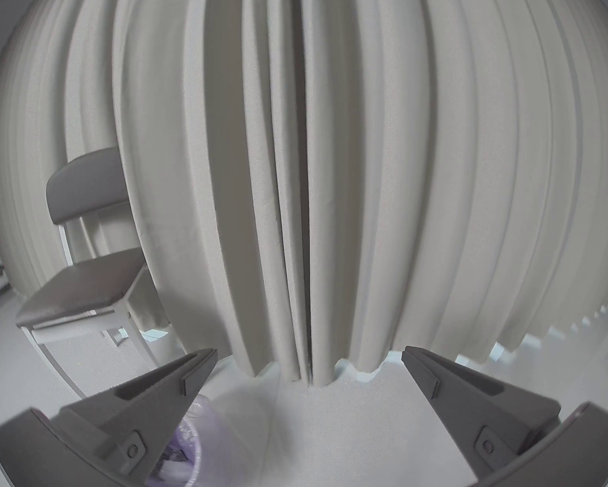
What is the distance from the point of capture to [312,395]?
0.547 meters

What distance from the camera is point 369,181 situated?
0.419m

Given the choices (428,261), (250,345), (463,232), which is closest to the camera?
(463,232)

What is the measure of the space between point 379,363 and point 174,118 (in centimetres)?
92.3

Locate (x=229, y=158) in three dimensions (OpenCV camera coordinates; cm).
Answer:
(-15.4, -17.6, 38.5)

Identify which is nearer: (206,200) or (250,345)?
(206,200)

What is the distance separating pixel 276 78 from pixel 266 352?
725 millimetres

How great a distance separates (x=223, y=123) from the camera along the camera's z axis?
1.150 ft

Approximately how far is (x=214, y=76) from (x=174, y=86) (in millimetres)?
158

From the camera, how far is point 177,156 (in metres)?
0.421

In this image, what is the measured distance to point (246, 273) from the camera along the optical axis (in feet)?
1.622

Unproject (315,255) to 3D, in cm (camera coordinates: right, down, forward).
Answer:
(2.3, 2.4, 39.0)

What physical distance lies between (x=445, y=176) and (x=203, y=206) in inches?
22.24

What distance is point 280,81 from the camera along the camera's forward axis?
281mm

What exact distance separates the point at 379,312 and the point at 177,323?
0.598 meters

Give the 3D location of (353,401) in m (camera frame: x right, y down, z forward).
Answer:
(0.156, 0.493, 0.516)

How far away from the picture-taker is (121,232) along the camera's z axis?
61.6 cm

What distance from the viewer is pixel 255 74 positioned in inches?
11.33

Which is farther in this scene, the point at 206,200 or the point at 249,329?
the point at 249,329

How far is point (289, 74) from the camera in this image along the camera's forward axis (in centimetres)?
28.0

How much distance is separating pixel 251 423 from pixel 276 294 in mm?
421

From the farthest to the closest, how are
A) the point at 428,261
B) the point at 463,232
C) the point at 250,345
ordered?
1. the point at 250,345
2. the point at 428,261
3. the point at 463,232

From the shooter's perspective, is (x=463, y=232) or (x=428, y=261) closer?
(x=463, y=232)
